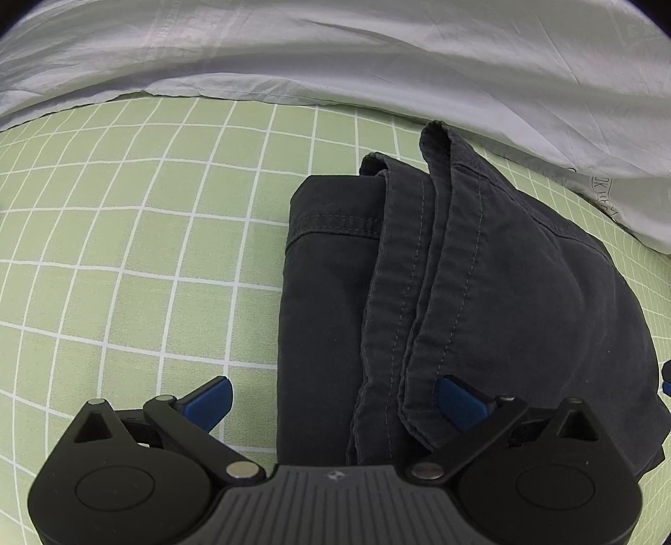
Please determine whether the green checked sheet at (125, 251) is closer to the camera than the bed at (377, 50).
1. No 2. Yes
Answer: 2. Yes
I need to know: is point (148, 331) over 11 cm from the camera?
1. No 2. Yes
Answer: 2. Yes
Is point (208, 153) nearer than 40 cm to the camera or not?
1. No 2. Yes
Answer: 2. Yes
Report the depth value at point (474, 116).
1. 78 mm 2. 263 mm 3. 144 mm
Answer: 2. 263 mm
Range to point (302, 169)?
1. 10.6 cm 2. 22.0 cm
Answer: 2. 22.0 cm
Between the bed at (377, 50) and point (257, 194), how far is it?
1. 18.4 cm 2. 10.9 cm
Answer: 1. 18.4 cm
